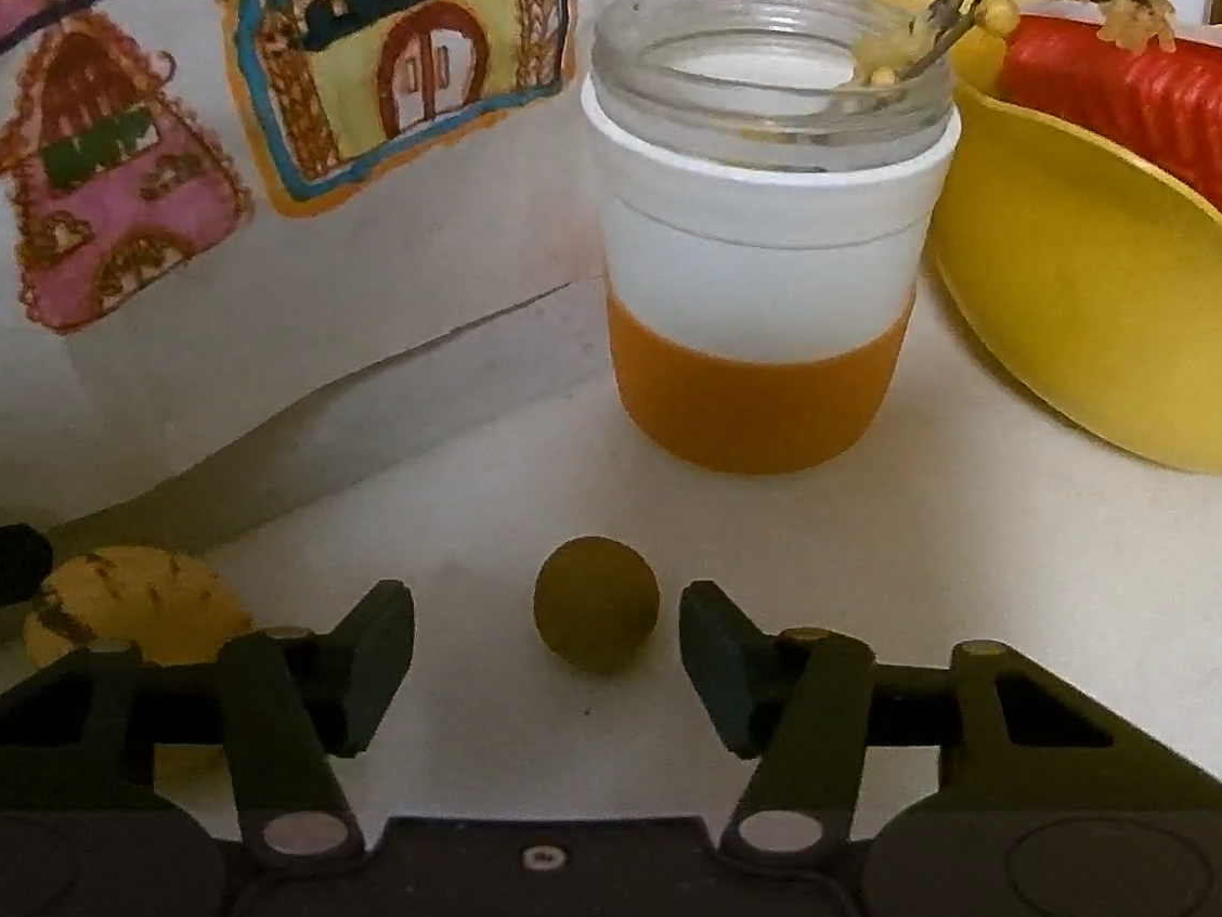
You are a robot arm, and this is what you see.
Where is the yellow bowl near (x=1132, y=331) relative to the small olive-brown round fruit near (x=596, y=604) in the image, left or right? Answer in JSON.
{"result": "right"}

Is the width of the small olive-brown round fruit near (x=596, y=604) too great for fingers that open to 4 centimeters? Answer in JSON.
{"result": false}

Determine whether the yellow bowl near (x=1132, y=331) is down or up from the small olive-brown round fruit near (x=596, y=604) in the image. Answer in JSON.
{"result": "up"}

